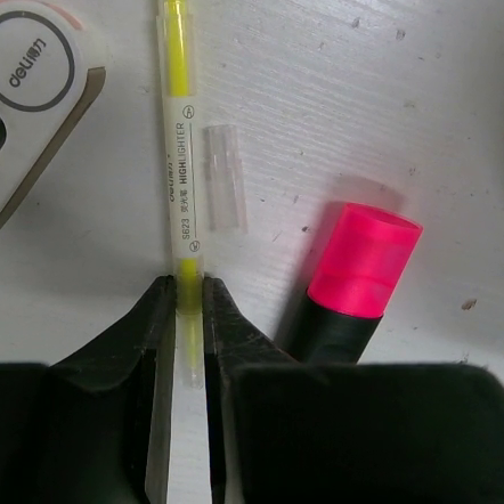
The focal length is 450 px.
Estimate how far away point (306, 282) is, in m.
0.16
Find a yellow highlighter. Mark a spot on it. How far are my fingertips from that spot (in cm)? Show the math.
Where the fingertips would meet: pixel (190, 285), depth ≈ 14.9 cm
Yellow highlighter: pixel (184, 132), depth ≈ 13.1 cm
Ahead = object depth − fingertip depth = 13.1 − 14.9 = -1.8 cm
Right of the fingertips ≈ -0.1 cm
Down from the fingertips ≈ -4.7 cm
Straight-line distance = √(ahead² + right² + down²) = √((-1.8)² + (-0.1)² + (-4.7)²) = 5.0 cm
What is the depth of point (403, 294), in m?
0.16
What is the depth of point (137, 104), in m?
0.13
